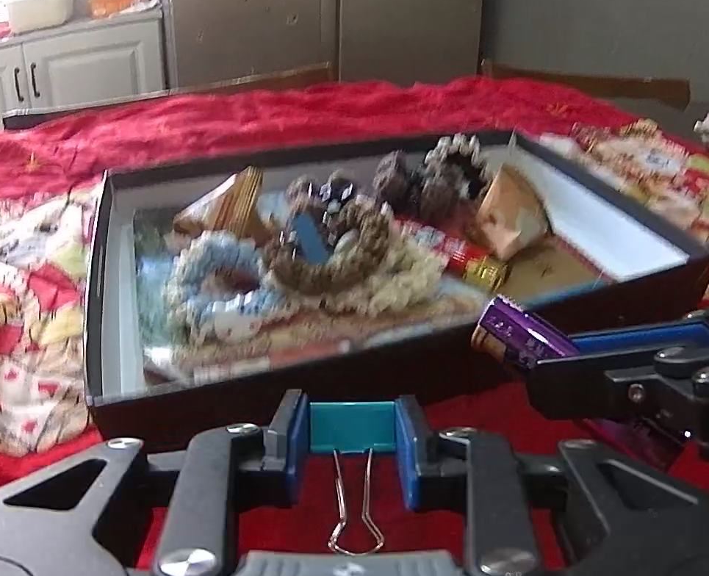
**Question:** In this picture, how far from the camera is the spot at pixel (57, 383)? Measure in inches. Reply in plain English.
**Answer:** The spot at pixel (57, 383) has a depth from the camera of 9.0 in.

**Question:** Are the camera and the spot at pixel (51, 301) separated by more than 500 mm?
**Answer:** No

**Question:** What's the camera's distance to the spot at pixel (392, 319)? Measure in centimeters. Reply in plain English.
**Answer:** The spot at pixel (392, 319) has a depth from the camera of 26.8 cm.

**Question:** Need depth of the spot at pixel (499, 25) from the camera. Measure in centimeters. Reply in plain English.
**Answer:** The z-distance from the camera to the spot at pixel (499, 25) is 152.4 cm.

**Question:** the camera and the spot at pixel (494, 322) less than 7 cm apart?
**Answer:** No

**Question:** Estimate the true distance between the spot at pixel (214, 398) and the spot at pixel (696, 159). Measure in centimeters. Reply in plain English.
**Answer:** The direct distance between the spot at pixel (214, 398) and the spot at pixel (696, 159) works out to 56.0 cm.

